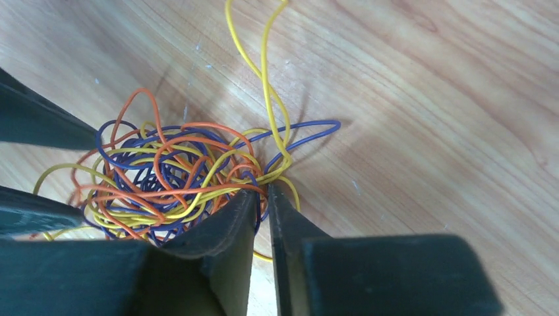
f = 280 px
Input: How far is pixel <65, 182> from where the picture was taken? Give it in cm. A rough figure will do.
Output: 23 cm
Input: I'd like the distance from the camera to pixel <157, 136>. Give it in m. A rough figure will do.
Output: 0.15 m
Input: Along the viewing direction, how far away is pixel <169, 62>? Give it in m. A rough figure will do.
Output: 0.15 m
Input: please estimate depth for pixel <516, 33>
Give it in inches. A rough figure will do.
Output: 4 in
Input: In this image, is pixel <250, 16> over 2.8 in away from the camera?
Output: Yes
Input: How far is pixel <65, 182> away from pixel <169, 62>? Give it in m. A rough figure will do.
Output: 0.15 m
